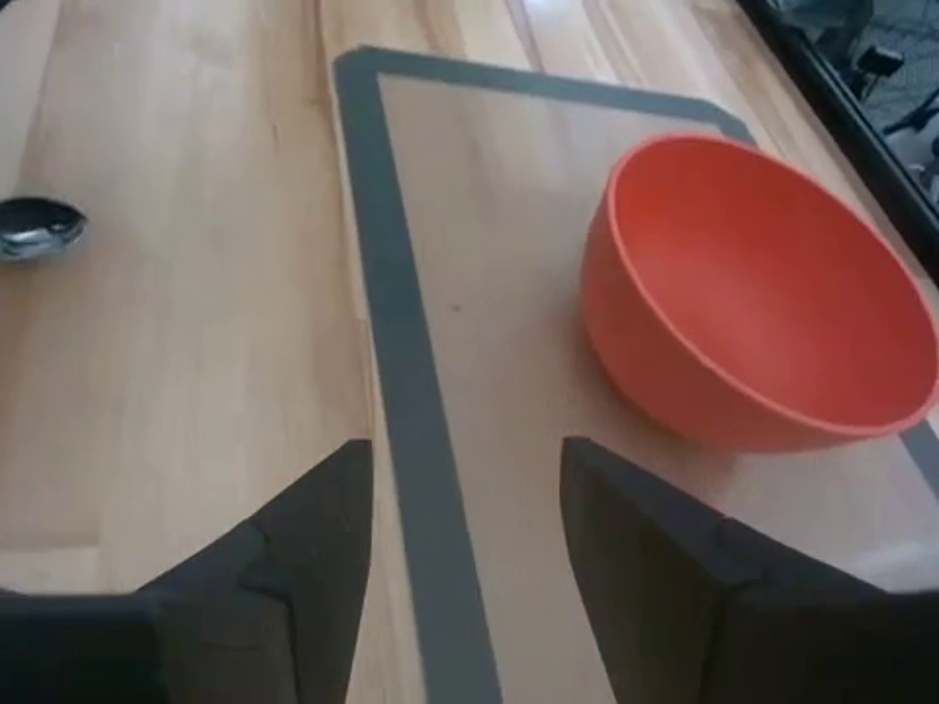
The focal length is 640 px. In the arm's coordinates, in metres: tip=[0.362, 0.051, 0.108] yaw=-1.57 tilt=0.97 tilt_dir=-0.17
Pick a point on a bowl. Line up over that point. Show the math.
Bowl: at (760, 323)
Going straight down, the gripper lands at: (355, 618)
Offset right in the picture ≈ 0.191 m
Offset up in the picture ≈ 0.145 m
Picture right, in the arm's axes = (cos(yaw), sin(yaw)) = (cos(-1.57), sin(-1.57)) = (0.001, -1.000)
Picture up, in the arm's axes = (-sin(yaw), cos(yaw)) = (1.000, 0.001)
Move = offset right × picture right + offset up × picture up = 0.191 × (0.001, -1.000) + 0.145 × (1.000, 0.001) = (0.145, -0.191) m
Goal = tip + move = (0.362, 0.051) + (0.145, -0.191) = (0.507, -0.140) m
Distance to move = √(0.145² + (-0.191)²) = 0.240 m
Lined up before moving (within 0.02 m)? 0.240 ≥ 0.02, so no
